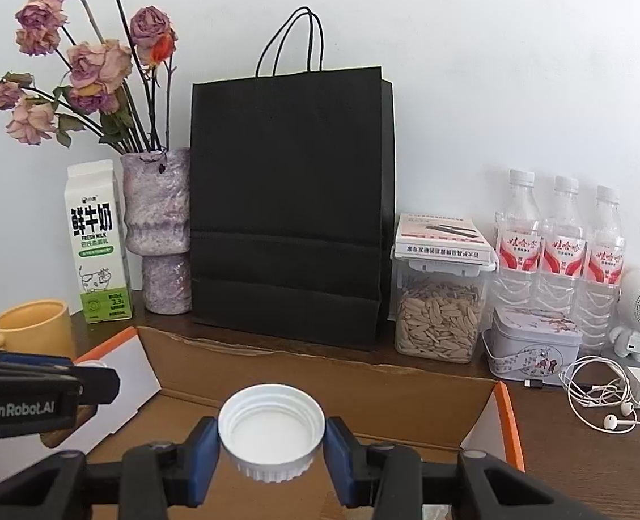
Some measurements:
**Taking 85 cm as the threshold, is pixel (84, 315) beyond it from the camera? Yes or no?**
No

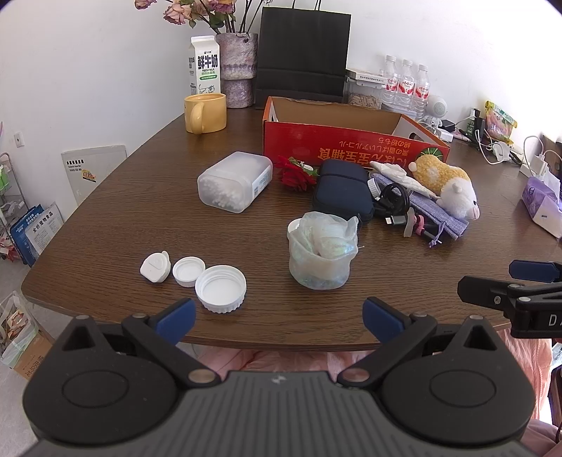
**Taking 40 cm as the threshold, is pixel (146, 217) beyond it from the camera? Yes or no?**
No

